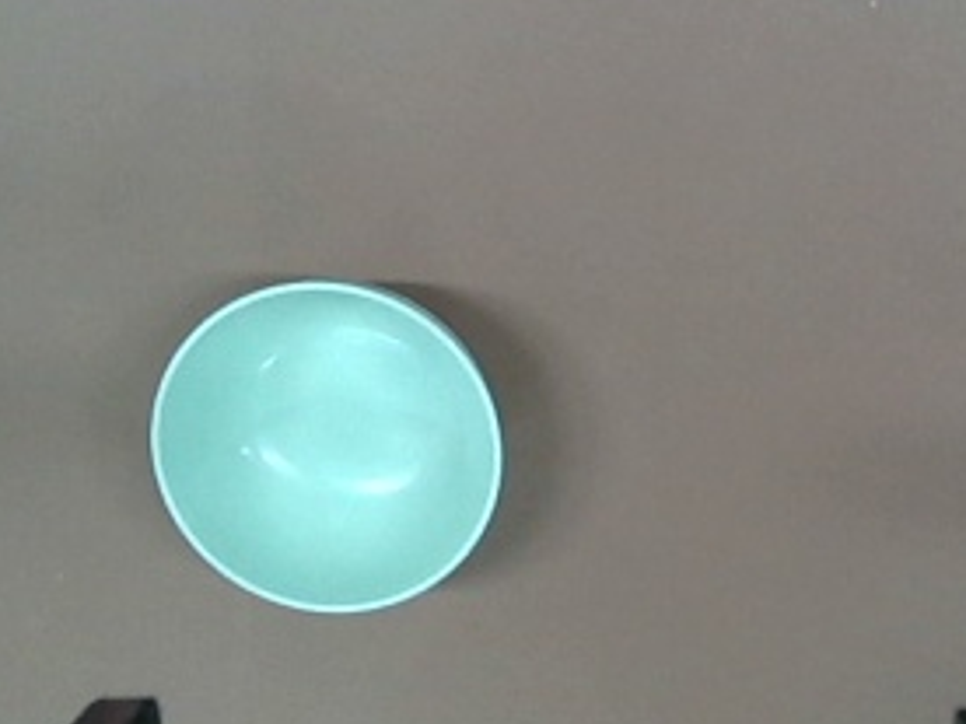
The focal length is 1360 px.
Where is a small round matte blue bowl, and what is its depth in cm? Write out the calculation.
Position in the image: (327, 435)
Opposite edges: (152, 445), (498, 445)
Span in the image = 498 - 152 = 346 px
Physical span ≈ 13.3 cm
Distance = focal length × physical span / span in the image = 1360 × 13.3 / 346 = 52.3 cm
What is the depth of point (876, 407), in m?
0.567
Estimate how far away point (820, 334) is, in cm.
56.0
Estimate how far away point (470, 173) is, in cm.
54.7
